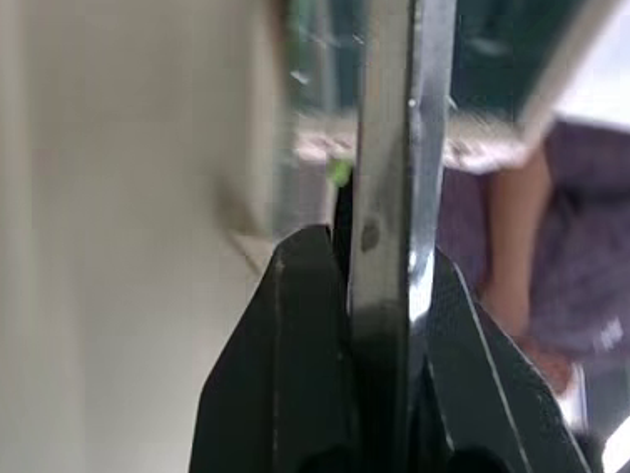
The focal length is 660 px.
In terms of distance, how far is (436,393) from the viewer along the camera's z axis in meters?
0.061

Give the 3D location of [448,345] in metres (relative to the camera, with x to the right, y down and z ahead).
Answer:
(0.013, 0.011, 0.066)

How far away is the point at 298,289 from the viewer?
71 mm

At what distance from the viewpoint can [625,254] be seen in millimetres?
936

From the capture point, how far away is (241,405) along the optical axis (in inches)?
2.42

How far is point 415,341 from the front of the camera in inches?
2.48

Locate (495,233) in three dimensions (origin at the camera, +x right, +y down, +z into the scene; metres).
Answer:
(0.251, -0.006, 0.928)

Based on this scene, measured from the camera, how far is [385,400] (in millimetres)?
63

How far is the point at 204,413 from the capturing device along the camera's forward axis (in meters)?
0.061

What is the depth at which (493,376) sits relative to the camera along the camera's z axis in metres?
0.064

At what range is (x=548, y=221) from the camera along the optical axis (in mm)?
933

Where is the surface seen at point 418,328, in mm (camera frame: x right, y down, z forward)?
(10, 9, 63)
